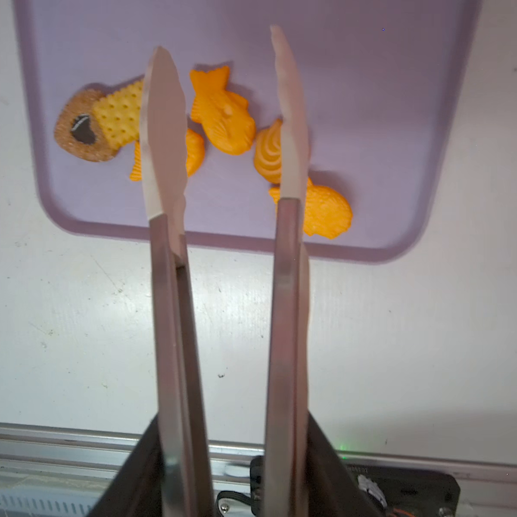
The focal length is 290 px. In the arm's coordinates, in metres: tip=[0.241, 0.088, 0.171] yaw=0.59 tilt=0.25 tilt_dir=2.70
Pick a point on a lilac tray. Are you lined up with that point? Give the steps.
Lilac tray: pixel (372, 89)
Spot straight below the gripper: (239, 423)
Error right in the picture ≈ 0.074 m
Error up in the picture ≈ 0.131 m
Picture right, in the arm's axes = (cos(yaw), sin(yaw)) = (cos(0.59), sin(0.59)) = (0.831, 0.556)
Picture up, in the arm's axes = (-sin(yaw), cos(yaw)) = (-0.556, 0.831)
Move = error right · picture right + error up · picture up = 0.074 · (0.831, 0.556) + 0.131 · (-0.556, 0.831) = (-0.011, 0.150) m
Target = tip + move = (0.241, 0.088) + (-0.011, 0.150) = (0.230, 0.238) m
Distance to move = √((-0.011)² + 0.150²) = 0.150 m
Lined up (within 0.02 m)? 0.150 ≥ 0.02, so no
